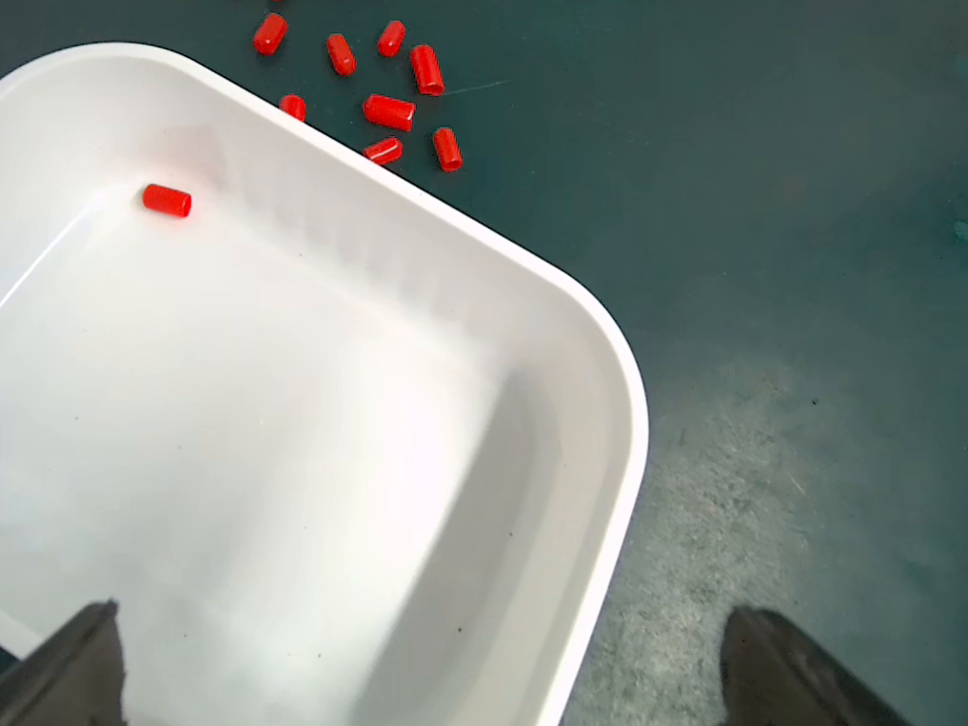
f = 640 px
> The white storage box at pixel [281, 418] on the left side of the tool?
yes
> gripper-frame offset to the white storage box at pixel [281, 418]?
left: 2.3 in, down: 2.6 in, forward: 5.4 in
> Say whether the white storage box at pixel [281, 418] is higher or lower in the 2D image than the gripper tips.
higher
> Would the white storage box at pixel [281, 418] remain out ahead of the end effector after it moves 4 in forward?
yes
